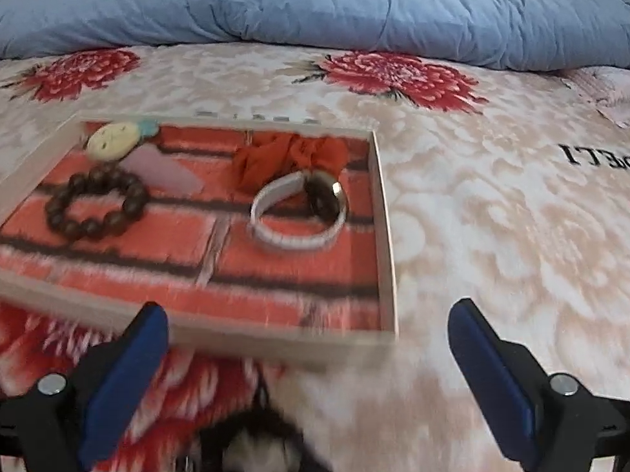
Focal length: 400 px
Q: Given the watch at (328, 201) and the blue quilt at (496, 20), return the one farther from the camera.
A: blue quilt
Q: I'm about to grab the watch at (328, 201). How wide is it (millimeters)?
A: 69
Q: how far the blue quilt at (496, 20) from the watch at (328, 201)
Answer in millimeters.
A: 605
